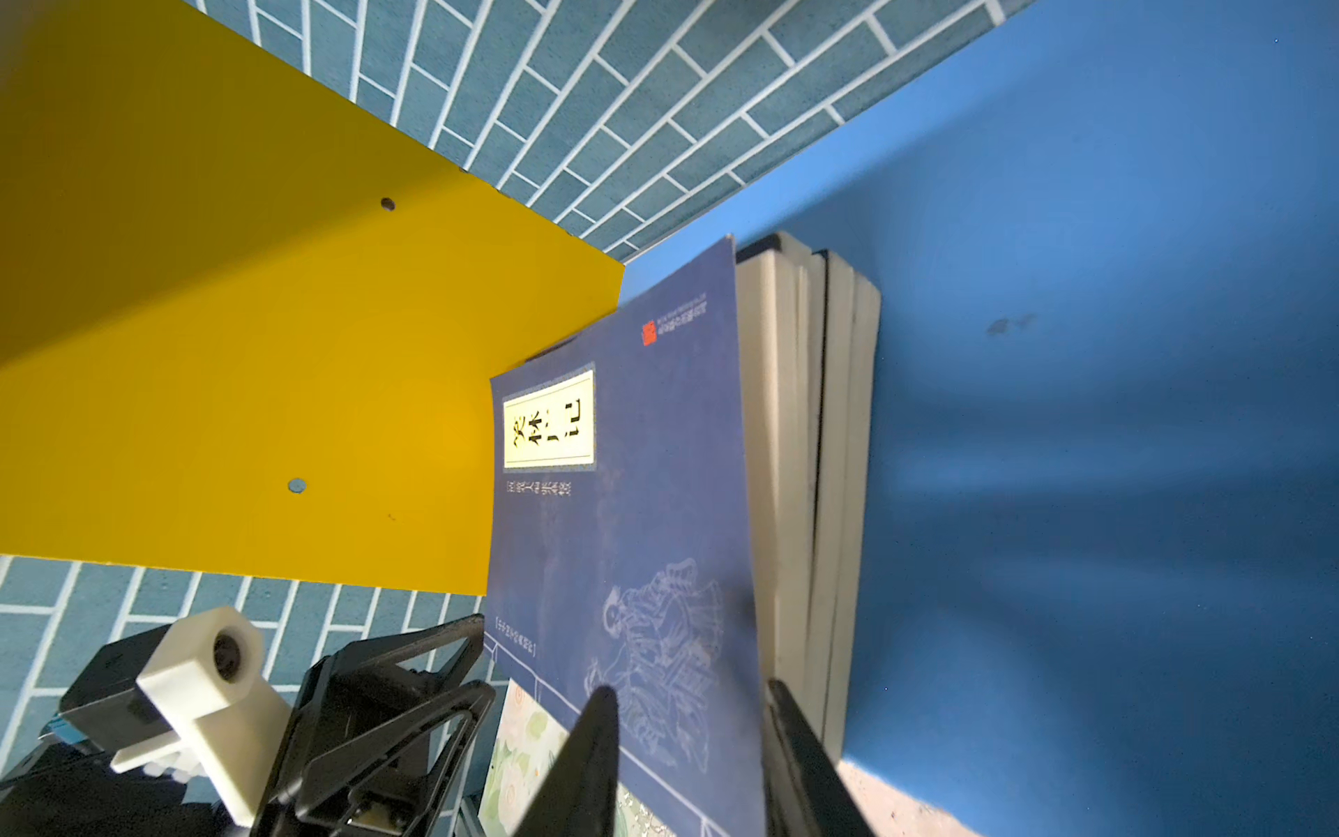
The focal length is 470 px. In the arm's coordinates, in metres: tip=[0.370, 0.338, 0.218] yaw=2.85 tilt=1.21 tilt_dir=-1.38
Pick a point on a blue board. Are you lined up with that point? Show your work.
Blue board: at (1086, 361)
Going straight down, the gripper lands at: (813, 709)
Offset right in the picture: about 0.077 m
Offset up in the picture: about 0.062 m
Picture right, in the arm's axes = (cos(yaw), sin(yaw)) = (cos(2.85), sin(2.85)) = (-0.958, 0.287)
Picture up, in the arm's axes = (-sin(yaw), cos(yaw)) = (-0.287, -0.958)
Move = offset right * picture right + offset up * picture up = 0.077 * (-0.958, 0.287) + 0.062 * (-0.287, -0.958) = (-0.092, -0.037) m
New position = tip + move = (0.370, 0.338) + (-0.092, -0.037) = (0.278, 0.301) m
Distance to move = sqrt((-0.092)^2 + (-0.037)^2) = 0.099 m
Lined up (within 0.02 m)? 0.099 >= 0.02, so no
